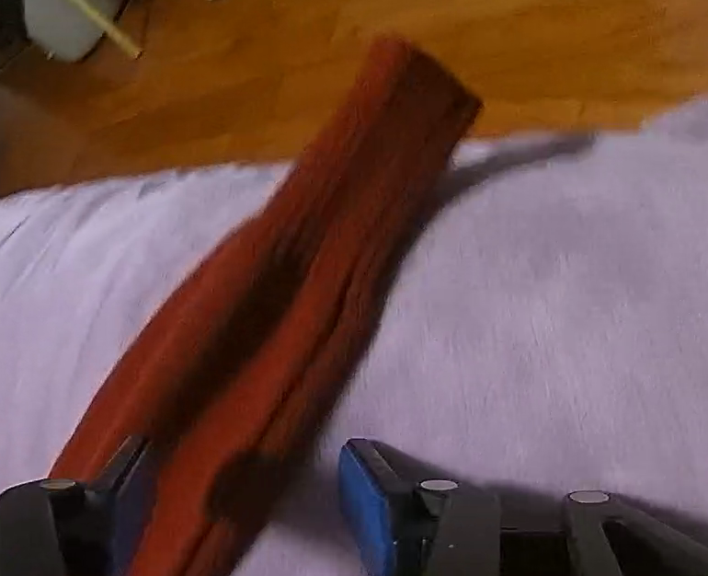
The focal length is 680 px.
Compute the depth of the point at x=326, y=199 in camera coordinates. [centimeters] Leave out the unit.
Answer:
17.4
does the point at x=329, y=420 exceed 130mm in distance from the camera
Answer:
yes
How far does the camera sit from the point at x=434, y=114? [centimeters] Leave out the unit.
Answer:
17.7
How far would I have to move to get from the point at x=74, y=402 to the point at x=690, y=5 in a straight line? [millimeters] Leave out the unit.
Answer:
829
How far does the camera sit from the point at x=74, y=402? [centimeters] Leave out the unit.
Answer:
25.4
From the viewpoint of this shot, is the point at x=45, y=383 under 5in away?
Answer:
no
